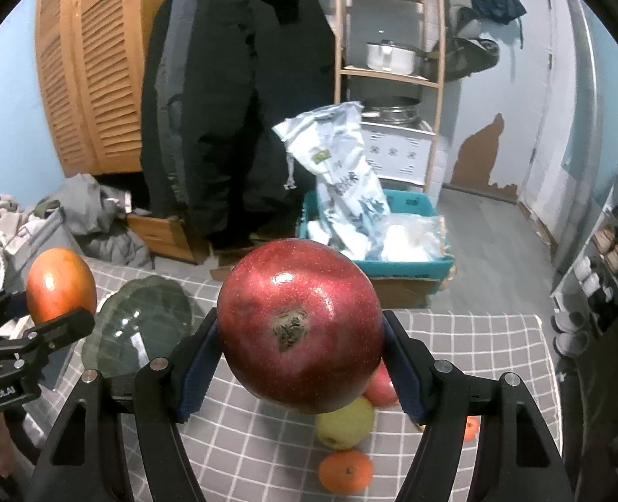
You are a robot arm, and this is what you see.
What distance is there between the spot at (205, 302) and the spot at (174, 240) (m)? -> 0.615
For the spot at (491, 153) and the spot at (205, 302), how much farther from the camera is the first (m)? -> 0.851
How far away from the viewer does the spot at (217, 374) sit (m)? -> 0.320
Which is the more faraway one, the spot at (117, 428) or the spot at (302, 203)? -> spot at (302, 203)
